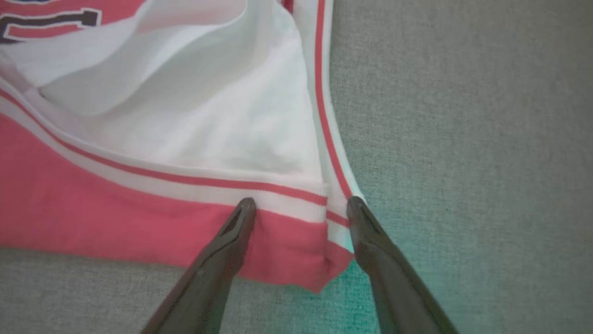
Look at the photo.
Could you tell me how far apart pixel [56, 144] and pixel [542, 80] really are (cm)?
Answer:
27.4
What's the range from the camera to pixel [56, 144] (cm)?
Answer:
10.3
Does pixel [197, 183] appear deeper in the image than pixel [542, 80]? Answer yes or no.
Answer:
no
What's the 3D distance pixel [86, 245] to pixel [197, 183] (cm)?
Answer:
5.7
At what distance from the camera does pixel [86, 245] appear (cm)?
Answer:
10.0
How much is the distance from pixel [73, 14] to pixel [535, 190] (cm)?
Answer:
26.9
